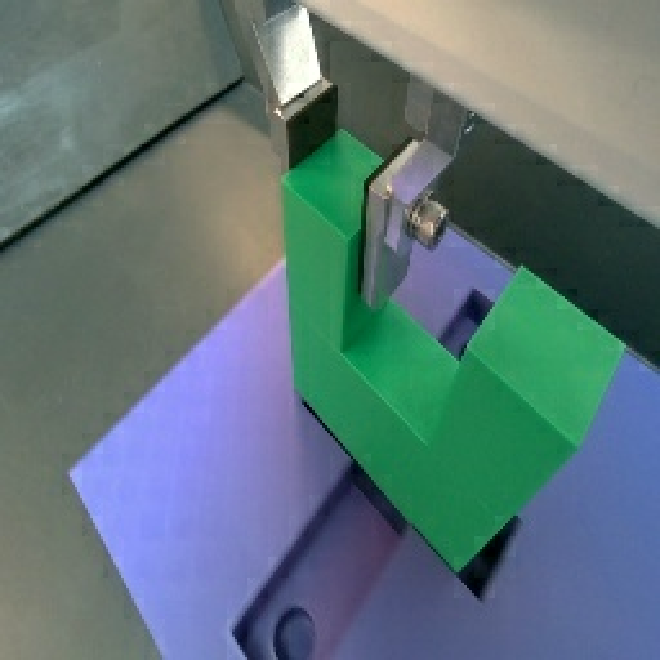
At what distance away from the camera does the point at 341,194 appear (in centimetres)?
12.9

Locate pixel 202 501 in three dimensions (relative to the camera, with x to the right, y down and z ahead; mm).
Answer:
(-56, 60, 185)

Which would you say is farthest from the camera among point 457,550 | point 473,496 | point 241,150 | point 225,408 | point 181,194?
point 241,150

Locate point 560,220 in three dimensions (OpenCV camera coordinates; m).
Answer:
(0.167, -0.057, 0.279)

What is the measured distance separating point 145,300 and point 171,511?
0.167 m

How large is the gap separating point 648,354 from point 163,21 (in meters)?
0.482

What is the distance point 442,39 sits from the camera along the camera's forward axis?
7.2cm

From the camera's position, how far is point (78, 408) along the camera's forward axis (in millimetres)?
272

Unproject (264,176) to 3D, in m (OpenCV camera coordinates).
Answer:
(-0.054, -0.107, 0.375)

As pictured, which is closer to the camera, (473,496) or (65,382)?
(473,496)

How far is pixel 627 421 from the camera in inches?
7.61

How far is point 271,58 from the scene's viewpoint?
12.1cm

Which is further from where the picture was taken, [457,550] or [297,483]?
[297,483]

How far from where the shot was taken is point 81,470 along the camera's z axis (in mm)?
193

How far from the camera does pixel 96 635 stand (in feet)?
0.688

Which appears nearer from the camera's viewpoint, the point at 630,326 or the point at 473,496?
the point at 473,496

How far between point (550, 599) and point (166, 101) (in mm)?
441

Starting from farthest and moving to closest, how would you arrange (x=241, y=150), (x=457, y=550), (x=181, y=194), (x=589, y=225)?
(x=241, y=150) > (x=181, y=194) > (x=589, y=225) > (x=457, y=550)

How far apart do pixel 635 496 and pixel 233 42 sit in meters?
0.465

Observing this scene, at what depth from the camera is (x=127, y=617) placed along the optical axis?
0.698ft

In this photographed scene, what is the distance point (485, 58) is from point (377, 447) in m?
0.125

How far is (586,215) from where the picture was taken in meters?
0.266

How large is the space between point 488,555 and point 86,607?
21.0cm
